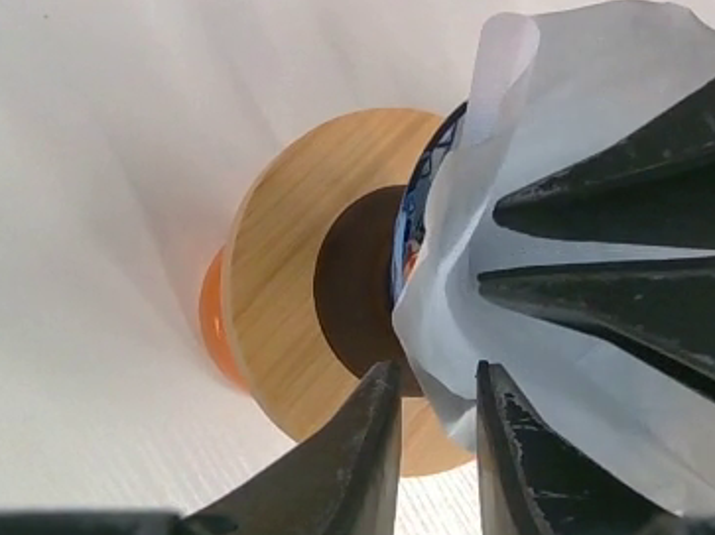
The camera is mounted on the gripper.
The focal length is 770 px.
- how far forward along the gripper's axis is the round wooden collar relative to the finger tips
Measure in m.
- 0.108 m
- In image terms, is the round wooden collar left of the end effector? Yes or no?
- Yes
